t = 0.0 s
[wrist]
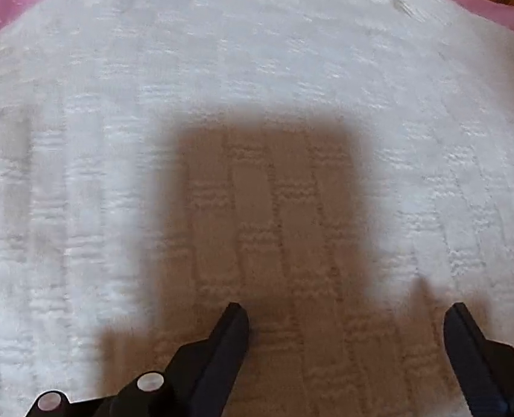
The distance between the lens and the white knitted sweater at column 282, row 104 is 7 inches.
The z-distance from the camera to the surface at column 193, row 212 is 6 inches.
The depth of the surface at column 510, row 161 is 7 inches.
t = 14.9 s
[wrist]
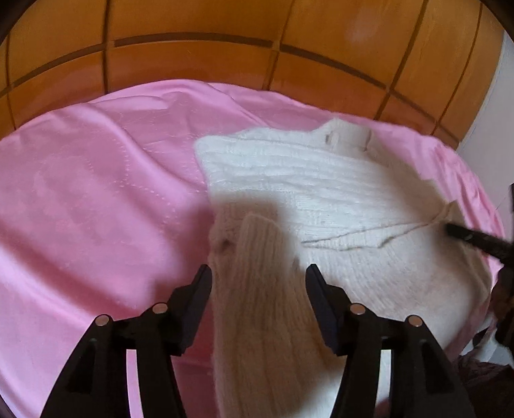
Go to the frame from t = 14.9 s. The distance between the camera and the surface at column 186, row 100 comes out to 12 inches.
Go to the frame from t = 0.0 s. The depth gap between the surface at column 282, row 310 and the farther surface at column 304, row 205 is 1 inch.
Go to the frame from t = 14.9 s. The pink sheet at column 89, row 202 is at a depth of 6 inches.
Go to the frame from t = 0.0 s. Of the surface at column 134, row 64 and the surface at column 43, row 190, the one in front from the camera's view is the surface at column 43, row 190.
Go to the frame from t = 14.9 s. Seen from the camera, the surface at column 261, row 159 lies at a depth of 8 inches.
